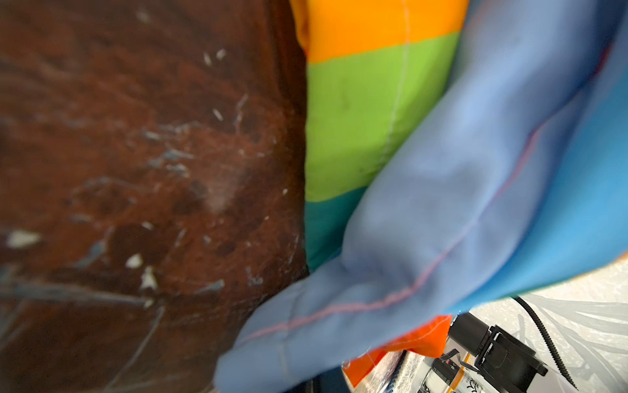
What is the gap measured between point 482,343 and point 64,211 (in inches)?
22.63

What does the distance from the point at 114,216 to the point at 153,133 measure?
0.053 ft

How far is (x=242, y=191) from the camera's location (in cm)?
5.6

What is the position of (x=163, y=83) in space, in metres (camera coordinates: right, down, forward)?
(-0.027, -0.019, 0.039)

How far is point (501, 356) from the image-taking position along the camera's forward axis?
0.39 m

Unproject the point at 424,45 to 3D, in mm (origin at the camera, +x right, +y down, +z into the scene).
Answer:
(24, -30, 47)

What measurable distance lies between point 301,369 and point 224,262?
0.116ft

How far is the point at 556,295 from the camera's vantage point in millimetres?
578

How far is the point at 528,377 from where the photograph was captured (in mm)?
352

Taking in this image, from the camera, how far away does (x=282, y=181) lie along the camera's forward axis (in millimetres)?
64

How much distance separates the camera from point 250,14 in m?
0.04

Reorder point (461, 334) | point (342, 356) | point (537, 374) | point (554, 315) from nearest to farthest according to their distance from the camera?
point (342, 356), point (537, 374), point (461, 334), point (554, 315)

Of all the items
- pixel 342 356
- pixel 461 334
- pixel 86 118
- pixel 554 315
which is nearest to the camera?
pixel 86 118

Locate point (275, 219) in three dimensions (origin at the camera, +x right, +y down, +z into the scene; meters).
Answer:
(-0.012, 0.007, 0.067)

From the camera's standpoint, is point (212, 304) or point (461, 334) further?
point (461, 334)

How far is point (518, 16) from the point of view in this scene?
4.3 centimetres

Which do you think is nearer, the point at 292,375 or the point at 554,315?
the point at 292,375

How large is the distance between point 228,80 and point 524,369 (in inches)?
21.81

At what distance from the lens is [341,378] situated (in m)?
0.06

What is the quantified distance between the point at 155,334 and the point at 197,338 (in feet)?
0.04

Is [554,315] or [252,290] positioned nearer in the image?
[252,290]

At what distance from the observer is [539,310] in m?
0.61
